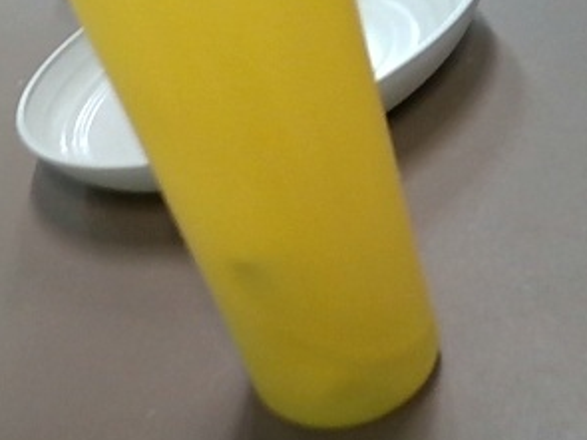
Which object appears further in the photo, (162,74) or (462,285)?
(462,285)

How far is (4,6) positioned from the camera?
562 mm

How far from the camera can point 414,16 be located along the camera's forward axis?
1.034 feet

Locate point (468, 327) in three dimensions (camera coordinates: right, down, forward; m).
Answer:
(0.042, 0.026, 0.192)

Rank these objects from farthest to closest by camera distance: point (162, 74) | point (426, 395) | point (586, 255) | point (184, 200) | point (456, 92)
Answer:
point (456, 92)
point (586, 255)
point (426, 395)
point (184, 200)
point (162, 74)

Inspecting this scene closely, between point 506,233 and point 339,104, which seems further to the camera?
point 506,233

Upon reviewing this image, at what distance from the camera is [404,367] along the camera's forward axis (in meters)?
0.169

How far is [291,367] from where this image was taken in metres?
0.163

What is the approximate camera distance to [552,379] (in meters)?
0.174

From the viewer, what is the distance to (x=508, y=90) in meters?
0.270

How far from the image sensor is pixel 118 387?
208 mm

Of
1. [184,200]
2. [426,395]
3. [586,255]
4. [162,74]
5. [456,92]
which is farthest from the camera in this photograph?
[456,92]

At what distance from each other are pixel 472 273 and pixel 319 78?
3.84 inches

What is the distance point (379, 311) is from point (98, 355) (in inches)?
3.96

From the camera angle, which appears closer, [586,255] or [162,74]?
[162,74]

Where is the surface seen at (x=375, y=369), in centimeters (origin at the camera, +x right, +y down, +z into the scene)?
(1.7, 3.2, 16.5)

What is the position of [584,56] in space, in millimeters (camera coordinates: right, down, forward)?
(95, -54, 274)

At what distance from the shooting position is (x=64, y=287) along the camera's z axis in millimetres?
253

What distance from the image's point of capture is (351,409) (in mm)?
170

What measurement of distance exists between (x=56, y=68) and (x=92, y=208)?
0.098 meters

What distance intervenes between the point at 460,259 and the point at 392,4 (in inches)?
6.13

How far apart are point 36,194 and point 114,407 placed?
0.460 feet

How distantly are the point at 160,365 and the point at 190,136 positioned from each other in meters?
0.101
